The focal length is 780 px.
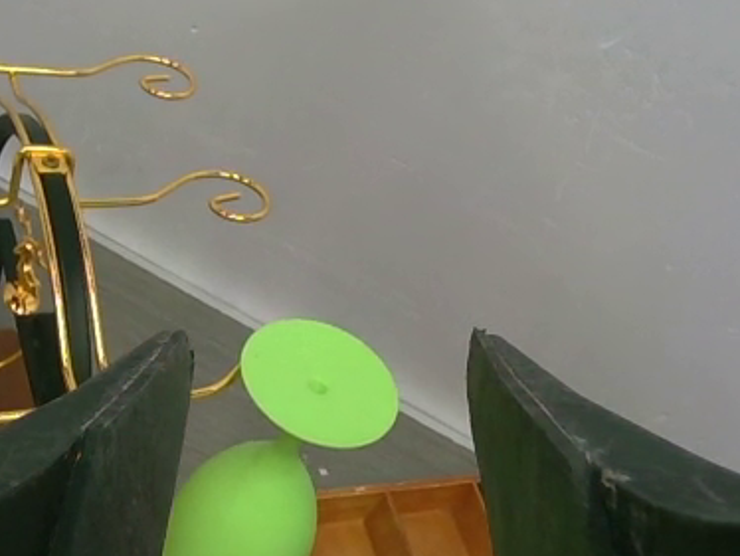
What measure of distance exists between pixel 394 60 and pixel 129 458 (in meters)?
0.52

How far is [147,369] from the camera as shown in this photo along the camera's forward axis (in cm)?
11.9

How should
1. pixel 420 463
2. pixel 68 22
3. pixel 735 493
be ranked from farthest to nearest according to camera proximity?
1. pixel 420 463
2. pixel 68 22
3. pixel 735 493

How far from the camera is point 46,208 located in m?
0.34

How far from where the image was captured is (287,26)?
594 mm

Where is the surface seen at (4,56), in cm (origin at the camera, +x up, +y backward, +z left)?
(20.0, -67.8, 32.9)

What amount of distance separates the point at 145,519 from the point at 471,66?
508 mm

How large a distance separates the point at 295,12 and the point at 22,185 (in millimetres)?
289

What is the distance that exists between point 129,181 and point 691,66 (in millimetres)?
484

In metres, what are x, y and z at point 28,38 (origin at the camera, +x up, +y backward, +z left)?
(0.210, -0.662, 0.300)

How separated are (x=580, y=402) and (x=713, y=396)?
24.83 inches

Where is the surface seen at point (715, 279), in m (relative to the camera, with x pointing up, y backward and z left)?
(-0.001, -0.613, -0.267)

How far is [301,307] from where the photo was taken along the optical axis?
2.438ft

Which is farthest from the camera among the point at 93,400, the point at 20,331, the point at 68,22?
the point at 68,22

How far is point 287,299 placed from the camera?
29.25 inches

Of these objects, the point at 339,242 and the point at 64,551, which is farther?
the point at 339,242

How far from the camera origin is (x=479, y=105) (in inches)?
23.14

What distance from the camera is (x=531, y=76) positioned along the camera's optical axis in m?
0.56

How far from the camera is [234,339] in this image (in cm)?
71.9

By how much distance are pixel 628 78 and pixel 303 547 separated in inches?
14.94

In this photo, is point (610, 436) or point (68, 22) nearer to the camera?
point (610, 436)

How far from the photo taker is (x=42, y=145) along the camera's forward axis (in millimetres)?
354

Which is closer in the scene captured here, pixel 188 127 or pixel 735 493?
pixel 735 493
